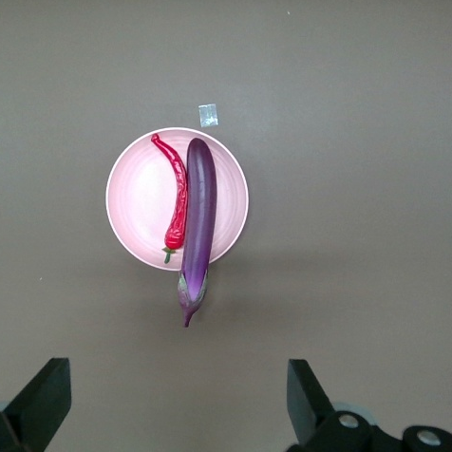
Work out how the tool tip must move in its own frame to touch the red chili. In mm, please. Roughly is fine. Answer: 28 mm left, 25 mm up, 346 mm forward
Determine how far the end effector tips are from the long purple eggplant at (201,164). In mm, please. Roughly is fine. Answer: 336 mm
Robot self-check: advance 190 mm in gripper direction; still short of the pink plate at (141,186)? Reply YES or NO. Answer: YES
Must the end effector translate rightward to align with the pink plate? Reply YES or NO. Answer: NO
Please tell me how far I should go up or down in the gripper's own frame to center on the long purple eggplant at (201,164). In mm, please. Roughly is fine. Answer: 116 mm up
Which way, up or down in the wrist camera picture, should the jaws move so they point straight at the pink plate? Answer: up
